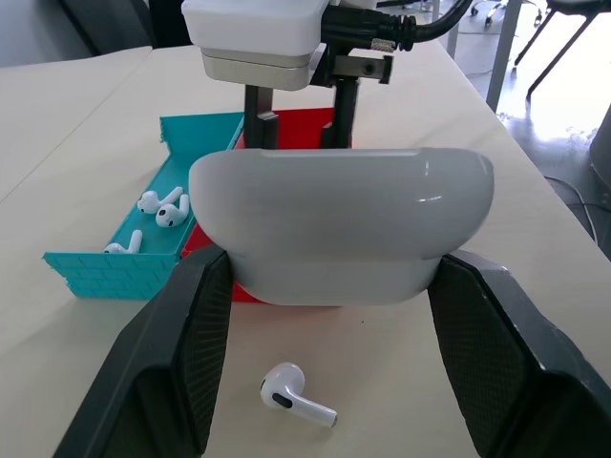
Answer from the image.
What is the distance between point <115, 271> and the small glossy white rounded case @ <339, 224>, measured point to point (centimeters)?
18.8
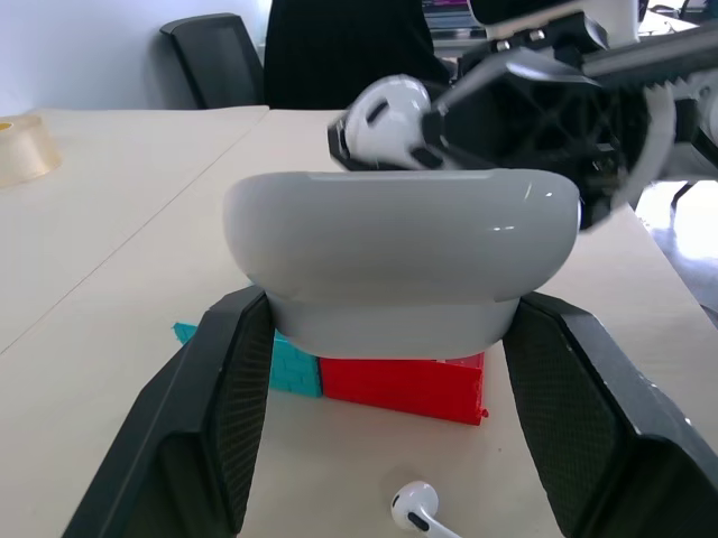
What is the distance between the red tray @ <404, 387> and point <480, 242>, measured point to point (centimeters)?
15.9
